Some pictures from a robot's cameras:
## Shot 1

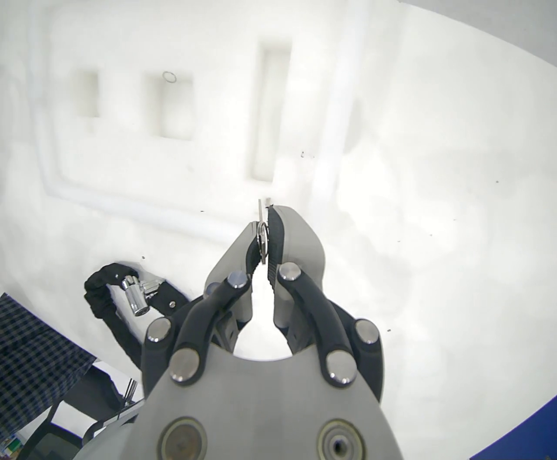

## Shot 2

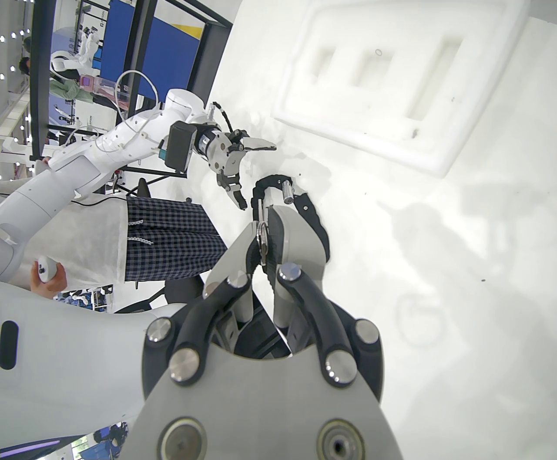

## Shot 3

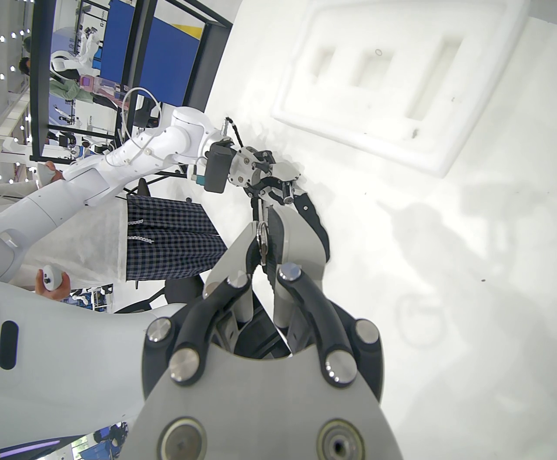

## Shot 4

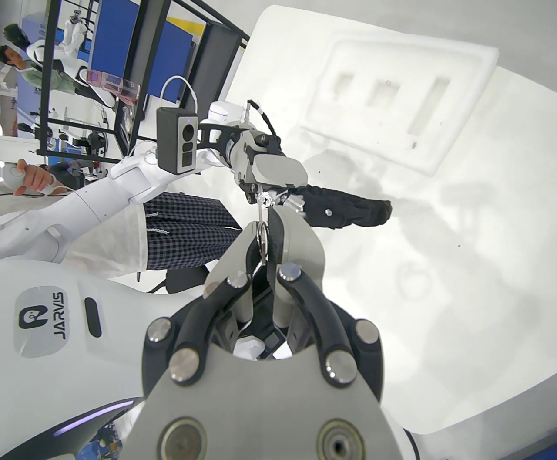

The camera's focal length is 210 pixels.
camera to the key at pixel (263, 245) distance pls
12 centimetres

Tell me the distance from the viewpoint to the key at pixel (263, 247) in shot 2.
12 centimetres

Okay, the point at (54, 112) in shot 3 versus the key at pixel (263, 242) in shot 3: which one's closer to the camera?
The key at pixel (263, 242) in shot 3

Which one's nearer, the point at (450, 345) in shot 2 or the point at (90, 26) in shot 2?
The point at (450, 345) in shot 2

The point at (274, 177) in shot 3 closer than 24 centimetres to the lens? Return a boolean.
False

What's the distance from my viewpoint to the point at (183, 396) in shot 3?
5 centimetres

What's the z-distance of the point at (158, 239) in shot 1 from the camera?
26 centimetres

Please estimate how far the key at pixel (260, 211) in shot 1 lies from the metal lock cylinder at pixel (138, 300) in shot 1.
19 centimetres

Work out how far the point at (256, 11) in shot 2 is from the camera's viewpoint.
49 centimetres

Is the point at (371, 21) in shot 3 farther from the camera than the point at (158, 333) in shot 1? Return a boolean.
True

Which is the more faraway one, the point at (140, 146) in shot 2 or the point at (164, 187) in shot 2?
The point at (164, 187) in shot 2

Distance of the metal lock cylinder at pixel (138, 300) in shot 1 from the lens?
24 centimetres

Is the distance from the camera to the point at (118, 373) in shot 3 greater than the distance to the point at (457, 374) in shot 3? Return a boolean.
True

